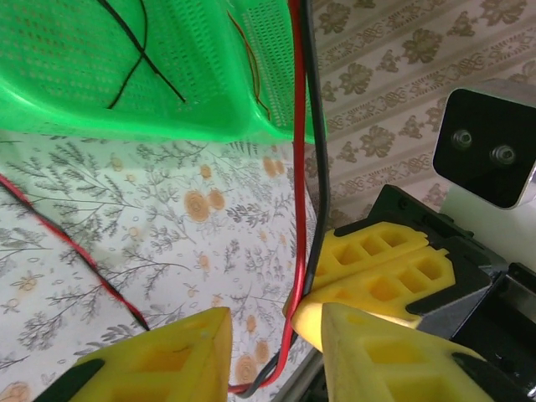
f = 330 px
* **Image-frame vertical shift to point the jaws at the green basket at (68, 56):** Up.
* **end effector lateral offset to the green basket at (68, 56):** 7.5 inches left.
